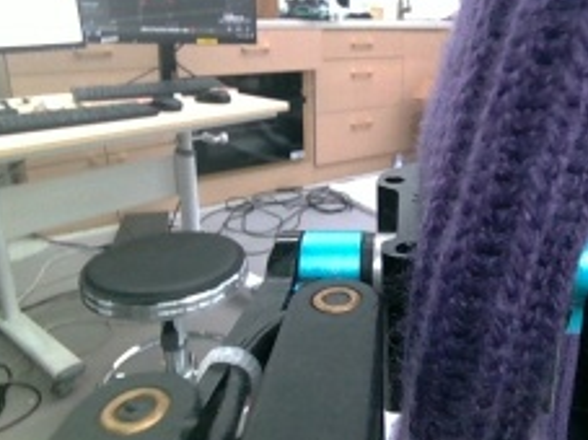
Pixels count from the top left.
Along the camera's viewing axis, the surface at (555,301) is 68 millimetres out.
Relative to the camera, the surface at (117,19) is deeper than the surface at (547,161) by 1678 millimetres.
Seen from the camera, the surface at (198,306) lies at a depth of 1120 millimetres.
The camera is separated from the surface at (338,37) by 2882 millimetres.
The camera sees the surface at (309,208) at a depth of 2753 millimetres.
The distance separating the surface at (117,19) and the surface at (550,19) is roughly 1856 millimetres.
The distance between the lens and the surface at (550,19) is 59 millimetres.
